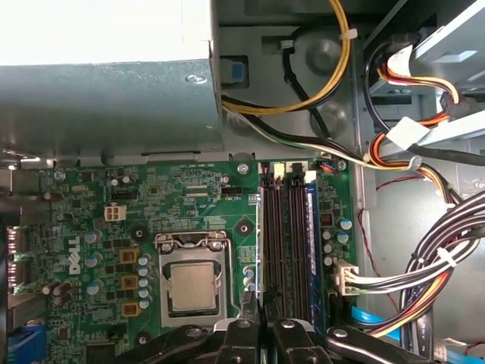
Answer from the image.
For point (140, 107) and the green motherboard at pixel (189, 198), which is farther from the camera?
The green motherboard at pixel (189, 198) is more distant.
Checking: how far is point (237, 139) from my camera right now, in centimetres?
Depth: 23.1 cm.
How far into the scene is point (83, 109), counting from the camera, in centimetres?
It's roughly 11.7 cm from the lens.
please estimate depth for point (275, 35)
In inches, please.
It's roughly 9.3 in from the lens.
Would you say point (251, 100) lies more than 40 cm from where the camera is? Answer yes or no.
No
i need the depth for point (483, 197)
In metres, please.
Roughly 0.163 m.
